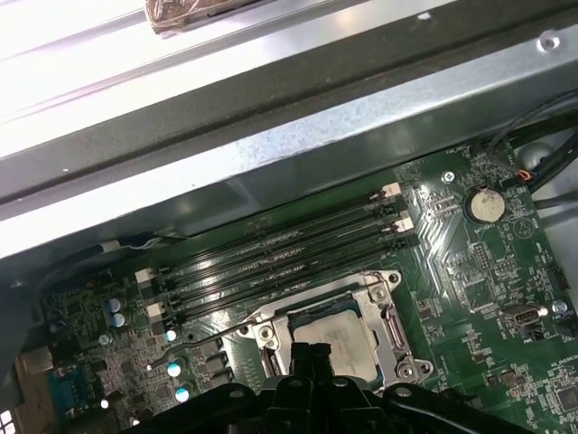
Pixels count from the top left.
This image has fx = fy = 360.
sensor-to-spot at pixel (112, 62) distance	9.9 in
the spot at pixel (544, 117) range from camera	8.9 in
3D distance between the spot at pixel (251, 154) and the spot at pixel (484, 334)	8.1 in
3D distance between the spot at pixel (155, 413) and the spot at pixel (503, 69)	9.3 in
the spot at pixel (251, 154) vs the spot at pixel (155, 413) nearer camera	the spot at pixel (251, 154)
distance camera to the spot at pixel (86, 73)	9.9 in
